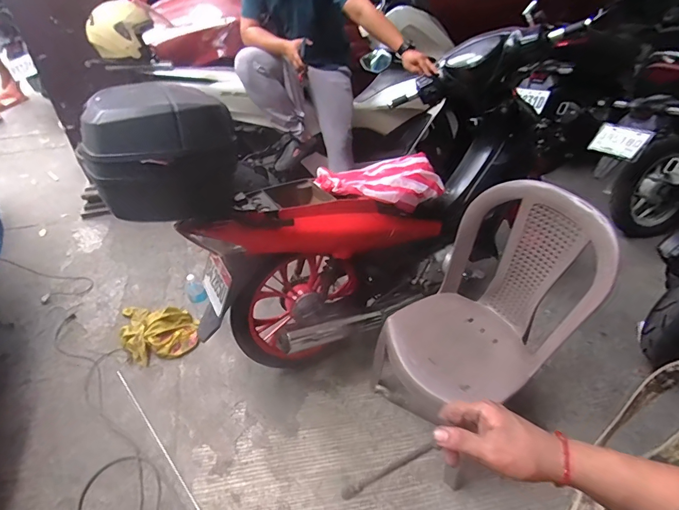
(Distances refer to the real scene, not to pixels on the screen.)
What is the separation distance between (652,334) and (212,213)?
4.993 ft

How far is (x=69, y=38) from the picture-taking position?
1822 millimetres

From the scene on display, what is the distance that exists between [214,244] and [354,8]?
1094mm

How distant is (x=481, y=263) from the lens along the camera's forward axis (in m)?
1.86

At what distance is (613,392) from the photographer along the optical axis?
1.54m

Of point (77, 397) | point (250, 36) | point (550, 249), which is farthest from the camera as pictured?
point (250, 36)

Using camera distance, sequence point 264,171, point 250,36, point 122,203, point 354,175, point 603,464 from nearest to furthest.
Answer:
1. point 603,464
2. point 122,203
3. point 354,175
4. point 250,36
5. point 264,171

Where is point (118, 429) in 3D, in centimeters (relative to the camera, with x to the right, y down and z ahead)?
(-83.1, 65.2, 147.7)

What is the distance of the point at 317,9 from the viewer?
5.347 feet

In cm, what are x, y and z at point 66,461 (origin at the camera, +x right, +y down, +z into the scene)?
(-96.8, 73.2, 139.1)

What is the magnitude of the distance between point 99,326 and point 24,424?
18.06 inches

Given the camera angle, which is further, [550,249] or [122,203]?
[550,249]

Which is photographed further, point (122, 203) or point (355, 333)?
point (355, 333)

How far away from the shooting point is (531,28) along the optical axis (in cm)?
132.0

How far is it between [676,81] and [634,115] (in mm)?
194

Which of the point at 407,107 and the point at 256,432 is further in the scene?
the point at 407,107

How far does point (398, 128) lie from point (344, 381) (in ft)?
4.76

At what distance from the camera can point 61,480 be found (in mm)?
1349

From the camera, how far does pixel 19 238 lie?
217.9 centimetres

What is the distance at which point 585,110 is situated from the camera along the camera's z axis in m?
2.27

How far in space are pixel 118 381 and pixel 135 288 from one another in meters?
0.53

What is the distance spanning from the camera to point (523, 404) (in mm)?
1525

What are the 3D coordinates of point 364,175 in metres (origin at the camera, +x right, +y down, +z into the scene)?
(0.088, -0.283, 1.422)
